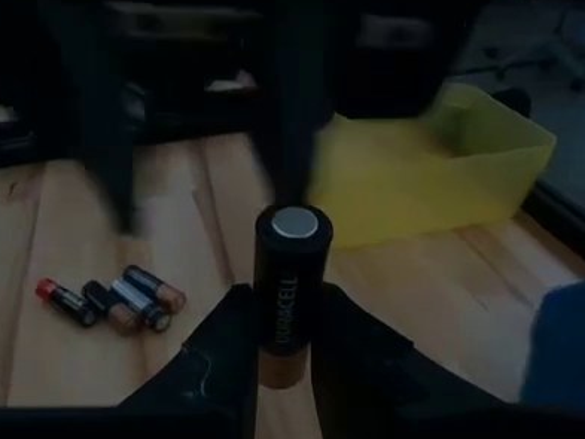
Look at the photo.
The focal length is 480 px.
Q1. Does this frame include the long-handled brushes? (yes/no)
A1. no

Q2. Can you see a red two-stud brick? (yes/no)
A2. no

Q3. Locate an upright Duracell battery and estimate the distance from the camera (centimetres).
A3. x=289, y=296, 9.2 cm

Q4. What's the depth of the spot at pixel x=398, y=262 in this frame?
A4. 35.0 cm

